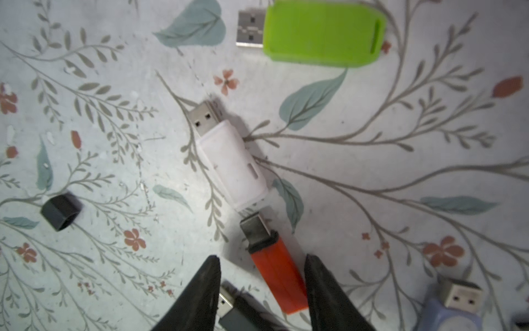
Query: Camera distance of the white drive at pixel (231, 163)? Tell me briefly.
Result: Roughly 0.085 meters.
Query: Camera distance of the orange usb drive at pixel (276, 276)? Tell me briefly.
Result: Roughly 0.093 meters.
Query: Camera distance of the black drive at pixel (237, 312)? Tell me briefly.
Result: Roughly 0.103 meters.
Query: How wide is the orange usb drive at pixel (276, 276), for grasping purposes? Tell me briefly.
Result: 0.018 meters wide.
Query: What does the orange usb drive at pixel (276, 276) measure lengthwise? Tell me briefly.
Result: Best guess, 0.054 meters.
